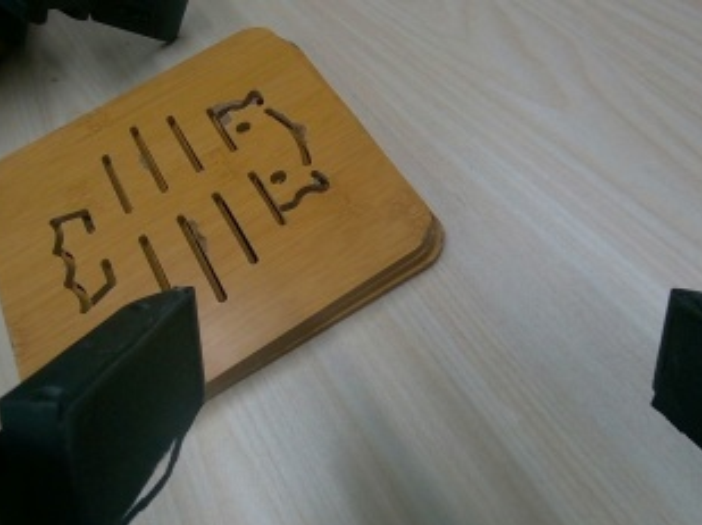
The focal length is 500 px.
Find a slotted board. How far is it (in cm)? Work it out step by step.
Position in the image: (219, 187)
Endpoints: (9, 329), (367, 137)
Size in pixels = √((367 − 9)² + (329 − 137)²) = 406 px
Actual size ≈ 14.1 cm
Distance = focal length × actual size ÷ size in pixels = 500 × 14.1 ÷ 406 = 17.4 cm
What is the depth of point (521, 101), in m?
0.20
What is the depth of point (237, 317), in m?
0.16
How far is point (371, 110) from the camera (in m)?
0.20
